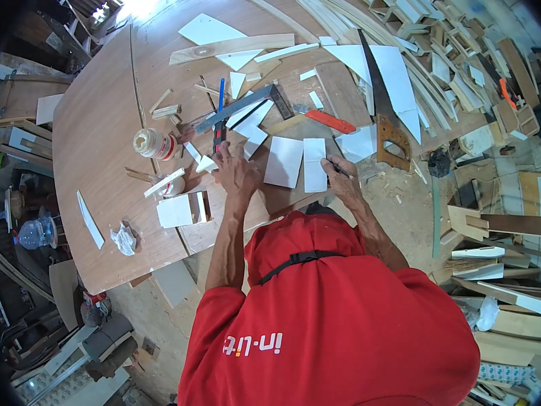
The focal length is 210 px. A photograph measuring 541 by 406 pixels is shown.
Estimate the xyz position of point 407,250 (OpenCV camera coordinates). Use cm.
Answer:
(102.9, 35.4, 129.6)

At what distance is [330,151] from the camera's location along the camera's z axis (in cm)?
51.5

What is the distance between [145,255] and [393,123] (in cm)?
89.3

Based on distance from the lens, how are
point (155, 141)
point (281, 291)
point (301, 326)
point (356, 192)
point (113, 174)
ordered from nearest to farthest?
point (301, 326)
point (281, 291)
point (356, 192)
point (155, 141)
point (113, 174)

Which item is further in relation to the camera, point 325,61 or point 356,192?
point 325,61

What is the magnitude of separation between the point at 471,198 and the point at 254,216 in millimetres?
1804

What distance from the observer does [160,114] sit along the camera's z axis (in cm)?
56.1

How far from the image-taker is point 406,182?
1232mm

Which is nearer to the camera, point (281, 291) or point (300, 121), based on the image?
point (281, 291)

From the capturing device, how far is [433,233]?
121.7 centimetres

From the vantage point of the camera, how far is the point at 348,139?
509 millimetres

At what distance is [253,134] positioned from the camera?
20.92 inches

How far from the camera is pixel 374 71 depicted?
0.459 meters

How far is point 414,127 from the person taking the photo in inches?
18.62

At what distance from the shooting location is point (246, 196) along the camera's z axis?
1.378 feet

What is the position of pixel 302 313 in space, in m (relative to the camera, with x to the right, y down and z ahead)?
(0.035, 0.125, 0.211)

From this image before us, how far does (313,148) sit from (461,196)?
1.658 metres

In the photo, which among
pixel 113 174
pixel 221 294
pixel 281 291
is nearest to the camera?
pixel 281 291

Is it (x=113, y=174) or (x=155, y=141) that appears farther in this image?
(x=113, y=174)

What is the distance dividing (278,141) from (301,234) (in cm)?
24.7

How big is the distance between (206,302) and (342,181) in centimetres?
35.5

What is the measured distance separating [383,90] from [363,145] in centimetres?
18.3

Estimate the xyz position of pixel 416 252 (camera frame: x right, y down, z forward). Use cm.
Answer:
(112.5, 37.2, 128.1)
